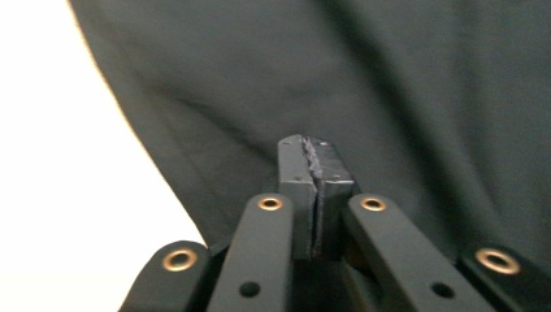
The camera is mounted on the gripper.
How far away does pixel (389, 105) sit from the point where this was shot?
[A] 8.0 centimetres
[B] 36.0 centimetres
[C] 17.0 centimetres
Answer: C
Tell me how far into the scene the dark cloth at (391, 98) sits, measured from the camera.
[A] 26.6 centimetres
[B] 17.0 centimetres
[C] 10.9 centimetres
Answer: B
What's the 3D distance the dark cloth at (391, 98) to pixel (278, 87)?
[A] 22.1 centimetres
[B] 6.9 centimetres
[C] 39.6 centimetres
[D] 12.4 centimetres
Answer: B
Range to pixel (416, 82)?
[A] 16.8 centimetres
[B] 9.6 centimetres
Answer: A
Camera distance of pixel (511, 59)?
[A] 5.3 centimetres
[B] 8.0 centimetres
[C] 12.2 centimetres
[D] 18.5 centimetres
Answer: D
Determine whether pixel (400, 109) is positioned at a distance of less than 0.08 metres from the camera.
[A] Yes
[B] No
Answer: B
